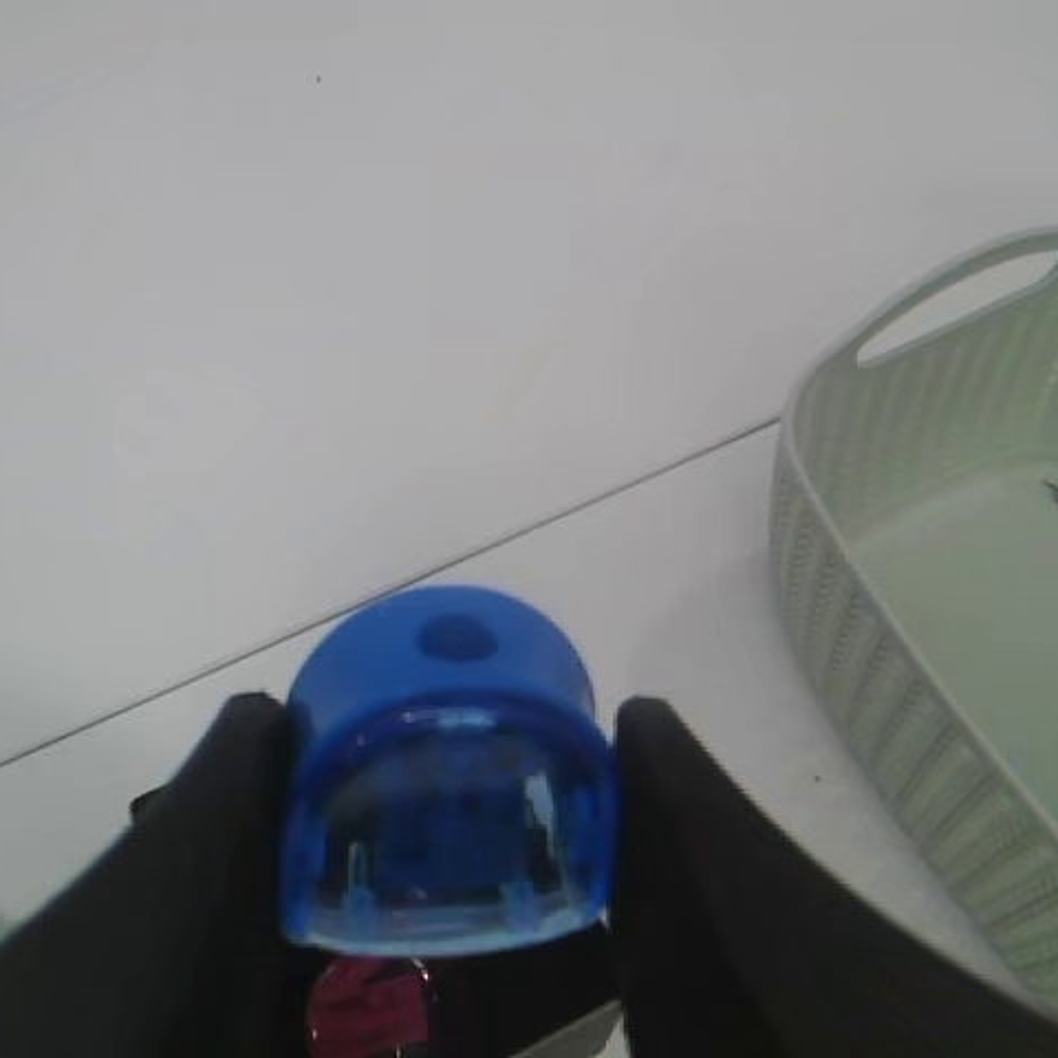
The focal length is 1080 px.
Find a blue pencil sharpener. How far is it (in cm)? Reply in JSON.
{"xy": [455, 783], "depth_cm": 10.0}
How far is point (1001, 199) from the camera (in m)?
0.427
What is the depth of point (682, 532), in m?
0.358
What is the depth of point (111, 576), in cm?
36.7
